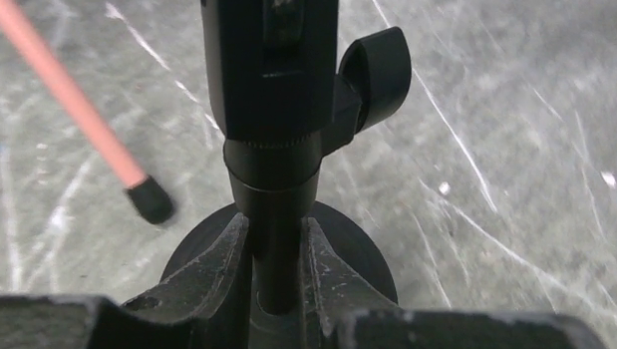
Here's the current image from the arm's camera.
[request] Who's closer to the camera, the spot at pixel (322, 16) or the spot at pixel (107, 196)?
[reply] the spot at pixel (322, 16)
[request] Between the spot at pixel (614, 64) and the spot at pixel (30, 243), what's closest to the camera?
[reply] the spot at pixel (30, 243)
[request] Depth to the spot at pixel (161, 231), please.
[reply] approximately 0.250 m
